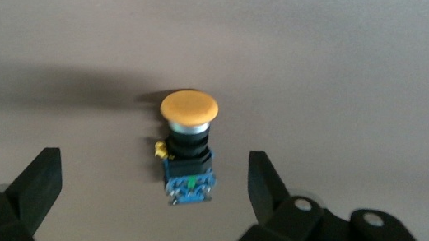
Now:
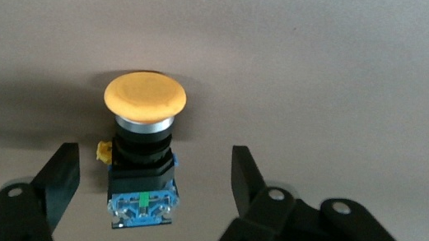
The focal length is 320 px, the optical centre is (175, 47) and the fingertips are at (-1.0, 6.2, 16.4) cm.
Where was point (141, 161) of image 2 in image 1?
[189, 154]
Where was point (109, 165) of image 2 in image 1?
[165, 159]
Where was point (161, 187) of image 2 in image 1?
[203, 173]
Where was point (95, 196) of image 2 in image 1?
[155, 184]
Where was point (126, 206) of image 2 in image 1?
[178, 187]
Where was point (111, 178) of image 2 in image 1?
[167, 168]
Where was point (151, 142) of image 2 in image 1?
[195, 140]
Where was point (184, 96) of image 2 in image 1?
[217, 107]
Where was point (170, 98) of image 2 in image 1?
[207, 108]
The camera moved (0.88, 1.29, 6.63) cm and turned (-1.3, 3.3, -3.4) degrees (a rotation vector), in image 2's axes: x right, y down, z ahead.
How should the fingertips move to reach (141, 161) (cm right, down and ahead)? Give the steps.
In image 1: (189, 154)
Lens distortion: small
Corrected for the turn = (189, 154) rotated by (1.3, -3.3, 3.4) degrees = (164, 146)
Parallax in x = 164 - 141 = 23 px
Pixels from centre = 164 - 175 = -11 px
Depth = (focal length * move right - pixels from centre * move ahead) / parallax = (320 * 0.88 - (-11) * 6.63) / 23 = (281.6 - (-72.93)) / 23 = 354.53 / 23 = 15.4 cm
Right of the camera = (x - centre x) * depth / focal length = (141 - 175) * 15.4 / 320 = -1.6 cm
Down from the camera = (y - centre y) * depth / focal length = (161 - 47) * 15.4 / 320 = 5.5 cm
From the fingertips = (right, down, depth) - fingertips = (-1.6, 5.5, 15.4) - (-1.0, 6.2, 16.4) = (-0.6, -0.7, -1.0) cm
Between the fingers? yes
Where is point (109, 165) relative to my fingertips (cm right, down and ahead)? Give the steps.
In image 1: (165, 159)
Lens distortion: small
Corrected for the turn = (165, 159) rotated by (1.3, -3.3, 3.4) degrees = (140, 150)
Parallax in x = 140 - 109 = 31 px
Pixels from centre = 140 - 175 = -35 px
Depth = (focal length * move right - pixels from centre * move ahead) / parallax = (320 * 0.88 - (-35) * 6.63) / 31 = (281.6 - (-232.05)) / 31 = 513.65 / 31 = 16.6 cm
Right of the camera = (x - centre x) * depth / focal length = (109 - 175) * 16.6 / 320 = -3.4 cm
Down from the camera = (y - centre y) * depth / focal length = (165 - 47) * 16.6 / 320 = 6.1 cm
From the fingertips = (right, down, depth) - fingertips = (-3.4, 6.1, 16.6) - (-1.0, 6.2, 16.4) = (-2.4, -0.1, 0.2) cm
Between the fingers? maybe
